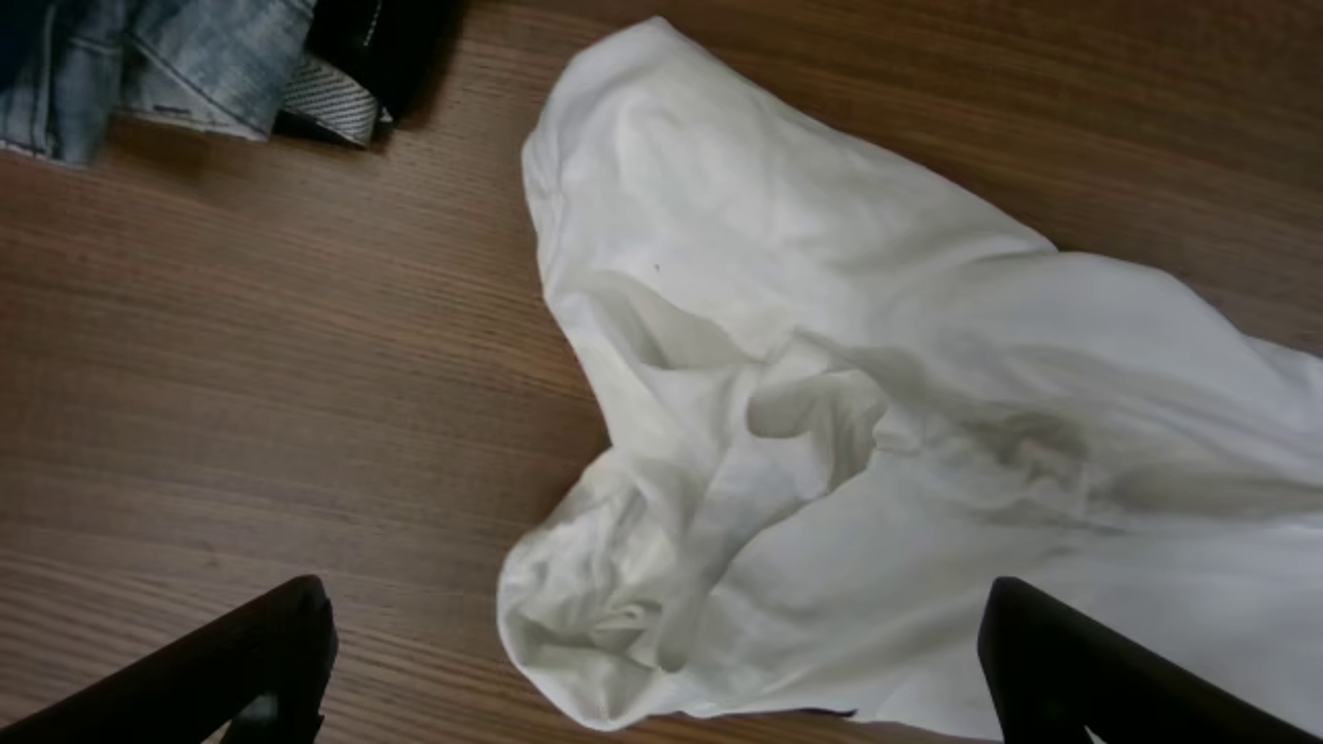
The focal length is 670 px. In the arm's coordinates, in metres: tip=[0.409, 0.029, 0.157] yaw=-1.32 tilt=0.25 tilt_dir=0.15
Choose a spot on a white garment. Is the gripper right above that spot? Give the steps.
White garment: at (931, 406)
Where the gripper would land: (649, 382)
Gap right in the image ≈ 0.103 m
Gap up in the image ≈ -0.009 m
Image right, in the arm's axes = (cos(yaw), sin(yaw)) = (cos(-1.32), sin(-1.32)) = (0.248, -0.969)
Image up, in the arm's axes = (-sin(yaw), cos(yaw)) = (0.969, 0.248)
Move = gap right · image right + gap up · image up = 0.103 · (0.248, -0.969) + (-0.009) · (0.969, 0.248) = (0.017, -0.102) m
Target = tip + move = (0.409, 0.029) + (0.017, -0.102) = (0.426, -0.073) m
Length of the move = √(0.017² + (-0.102)²) = 0.103 m
Lined up (within 0.02 m)? 0.103 ≥ 0.02, so no
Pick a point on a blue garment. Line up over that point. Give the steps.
Blue garment: at (187, 63)
Where the gripper would land: (649, 382)
Gap right in the image ≈ -0.132 m
Gap up in the image ≈ 0.099 m
Image right, in the arm's axes = (cos(yaw), sin(yaw)) = (cos(-1.32), sin(-1.32)) = (0.248, -0.969)
Image up, in the arm's axes = (-sin(yaw), cos(yaw)) = (0.969, 0.248)
Move = gap right · image right + gap up · image up = -0.132 · (0.248, -0.969) + 0.099 · (0.969, 0.248) = (0.063, 0.152) m
Target = tip + move = (0.409, 0.029) + (0.063, 0.152) = (0.472, 0.181) m
Length of the move = √(0.063² + 0.152²) = 0.165 m
Lined up to begin with (within 0.02 m)? 0.165 ≥ 0.02, so no
